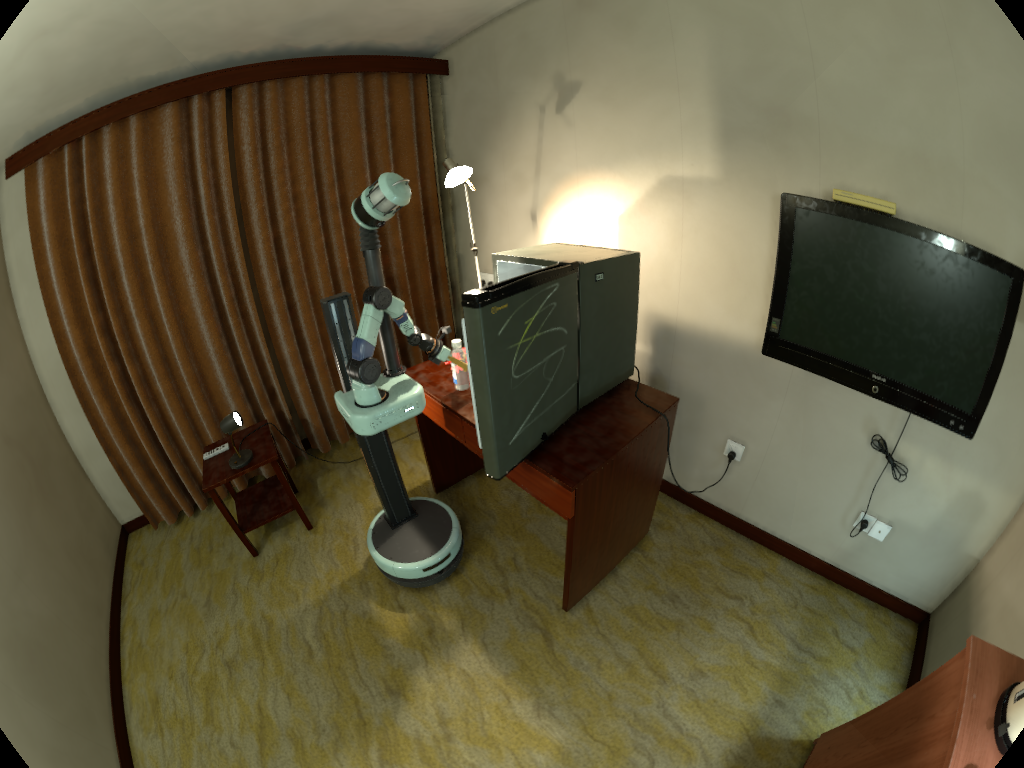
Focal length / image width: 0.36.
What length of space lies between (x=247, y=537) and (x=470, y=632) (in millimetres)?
1258

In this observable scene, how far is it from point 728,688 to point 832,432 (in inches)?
40.60

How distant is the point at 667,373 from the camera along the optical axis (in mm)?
1579

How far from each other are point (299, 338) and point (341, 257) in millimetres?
556

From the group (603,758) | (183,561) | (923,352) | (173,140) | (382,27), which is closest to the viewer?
(923,352)

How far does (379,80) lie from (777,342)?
2486mm

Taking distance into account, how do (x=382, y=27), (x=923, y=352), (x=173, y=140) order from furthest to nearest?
1. (x=382, y=27)
2. (x=173, y=140)
3. (x=923, y=352)

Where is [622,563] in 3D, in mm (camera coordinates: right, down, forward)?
(492, 800, 1475)

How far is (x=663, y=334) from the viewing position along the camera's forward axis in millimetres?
1524

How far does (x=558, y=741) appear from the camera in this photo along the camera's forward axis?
32.23 inches

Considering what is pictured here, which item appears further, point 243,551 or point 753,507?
point 243,551

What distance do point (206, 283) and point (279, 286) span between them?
0.438 m

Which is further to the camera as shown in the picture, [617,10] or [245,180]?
[245,180]

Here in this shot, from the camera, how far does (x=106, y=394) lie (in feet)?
3.849

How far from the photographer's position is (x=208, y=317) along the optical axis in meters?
1.505

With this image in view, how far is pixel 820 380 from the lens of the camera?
102.6 centimetres

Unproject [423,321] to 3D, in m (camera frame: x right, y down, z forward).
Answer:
(-0.622, -0.440, 2.540)

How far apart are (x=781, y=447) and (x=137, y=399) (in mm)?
3270

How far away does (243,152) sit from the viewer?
1.369 m

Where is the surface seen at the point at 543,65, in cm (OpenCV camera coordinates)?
(15.4, -155.8, 134.6)

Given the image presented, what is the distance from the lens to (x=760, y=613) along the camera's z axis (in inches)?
43.33

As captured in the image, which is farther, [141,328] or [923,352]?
[141,328]

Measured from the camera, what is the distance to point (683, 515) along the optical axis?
1666 mm
